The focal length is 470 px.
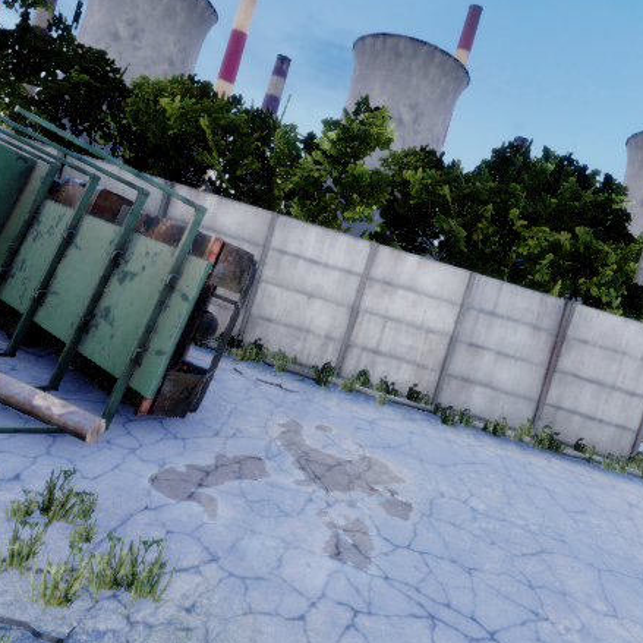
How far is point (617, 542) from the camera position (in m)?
7.65

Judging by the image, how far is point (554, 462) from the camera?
1080 centimetres

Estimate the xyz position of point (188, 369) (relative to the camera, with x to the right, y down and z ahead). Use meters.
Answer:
(-2.12, 0.74, 7.99)

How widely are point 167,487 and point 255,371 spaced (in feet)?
17.6

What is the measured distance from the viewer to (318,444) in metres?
8.33

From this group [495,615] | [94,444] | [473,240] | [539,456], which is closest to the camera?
[495,615]

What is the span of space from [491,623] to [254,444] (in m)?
4.03

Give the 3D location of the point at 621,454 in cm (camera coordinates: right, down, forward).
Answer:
(810, 357, 1227)

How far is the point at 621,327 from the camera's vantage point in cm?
1182

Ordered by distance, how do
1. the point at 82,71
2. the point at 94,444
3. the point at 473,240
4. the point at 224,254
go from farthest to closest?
the point at 82,71 > the point at 473,240 > the point at 224,254 > the point at 94,444

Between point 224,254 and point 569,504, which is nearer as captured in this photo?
point 224,254

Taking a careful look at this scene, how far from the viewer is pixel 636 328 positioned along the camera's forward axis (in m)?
11.8

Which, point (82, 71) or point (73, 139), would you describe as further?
point (82, 71)

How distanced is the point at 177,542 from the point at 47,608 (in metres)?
1.26

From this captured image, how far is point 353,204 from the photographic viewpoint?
1326 cm

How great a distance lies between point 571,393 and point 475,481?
5.45 m

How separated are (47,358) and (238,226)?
5.55 meters

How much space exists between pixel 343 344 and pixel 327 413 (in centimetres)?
308

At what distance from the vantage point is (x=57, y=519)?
503 centimetres

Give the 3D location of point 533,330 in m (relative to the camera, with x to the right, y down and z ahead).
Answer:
(5.79, 0.22, 12.28)

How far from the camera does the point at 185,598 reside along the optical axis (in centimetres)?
450

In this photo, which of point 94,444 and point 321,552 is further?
point 94,444

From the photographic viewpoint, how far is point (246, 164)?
1429cm
